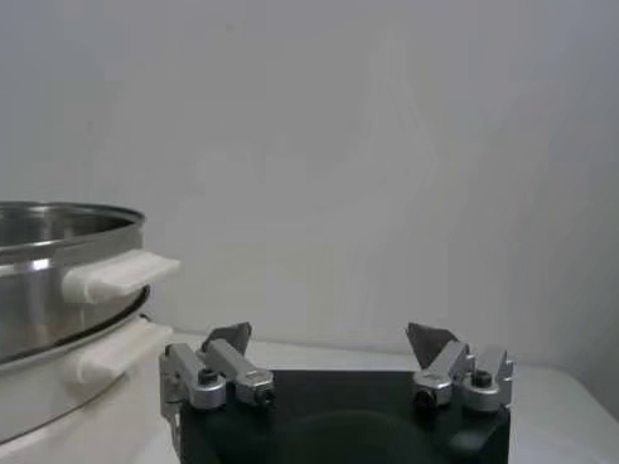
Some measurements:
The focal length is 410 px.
1. Which one is less deep in the scene, the spot at (x=407, y=110) or the spot at (x=20, y=446)? Reply in plain English.
In the comparison between the spot at (x=407, y=110) and the spot at (x=20, y=446), the closer to the camera is the spot at (x=20, y=446).
2. Which is nearer to us in this shot, the spot at (x=407, y=440) or the spot at (x=294, y=216)? Reply in plain English.
When the spot at (x=407, y=440) and the spot at (x=294, y=216) are compared by distance to the camera, the closer is the spot at (x=407, y=440).
3. How far does the spot at (x=212, y=48) lie from the point of view of this shot? Reply in plain English.
The spot at (x=212, y=48) has a depth from the camera of 59.5 centimeters.
4. Report the depth value at the spot at (x=325, y=207). Reply in plain English.
In this image, the depth of the spot at (x=325, y=207) is roughly 60.7 centimeters.
5. depth from camera for the spot at (x=218, y=319)
Reply in plain English.
The photo places the spot at (x=218, y=319) at a depth of 66.3 centimeters.
6. Let me check the distance from the spot at (x=294, y=216) to the spot at (x=407, y=440). Reply in plain English.
The spot at (x=294, y=216) and the spot at (x=407, y=440) sit about 50.1 centimeters from each other.
7. Estimate, in the real 3D scene, the distance from the spot at (x=325, y=207) to the spot at (x=212, y=48). Reply in plain English.
In the real scene, the spot at (x=325, y=207) and the spot at (x=212, y=48) are separated by 28.1 centimeters, point to point.
